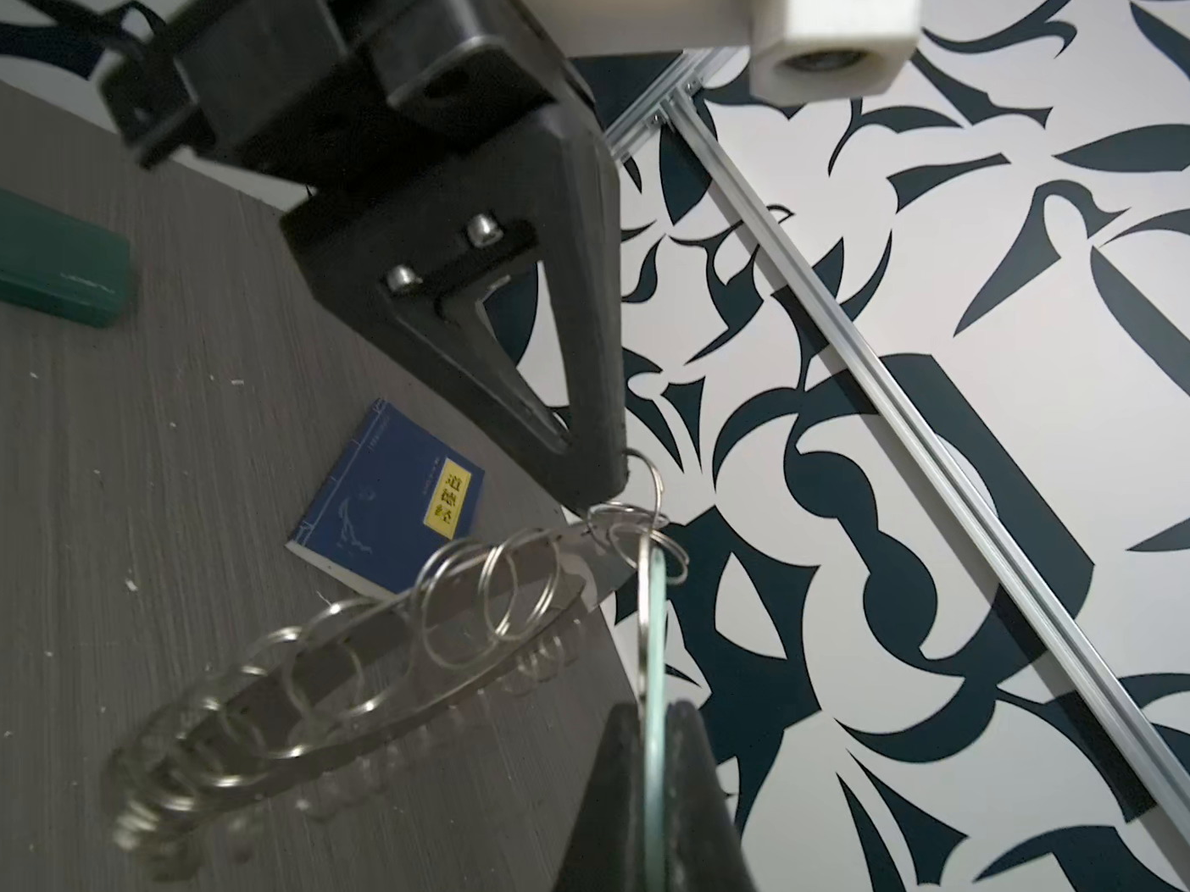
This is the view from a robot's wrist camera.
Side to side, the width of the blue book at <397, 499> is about 11.0 cm.
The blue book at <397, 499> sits 51.1 cm from the camera.
